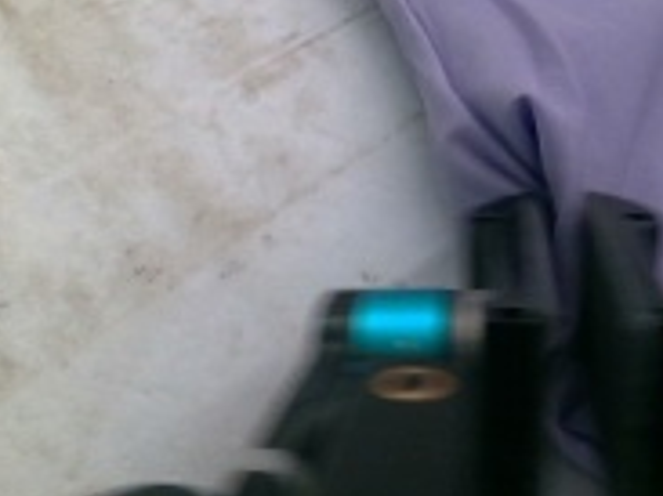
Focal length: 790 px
Looking at this photo, would you say the point at <345, 432> is nearer to the camera than the point at <288, 106>? yes
What is the depth value of the point at <255, 320> in mm? 111
Give me the range from the camera to the point at <302, 48>. Measure in mm. 136
Could you estimate how far the point at <219, 237> is from the camera in mm? 118
Quick check: how far is the point at <345, 432> from the point at <19, 229> in mm? 70
Between the point at <490, 103> and the point at <255, 320>, what's the distance in mm? 44
Quick one: depth of the point at <490, 103> in mm? 110
If I'm looking through this camera, how far away is the point at <19, 229> in mm? 119
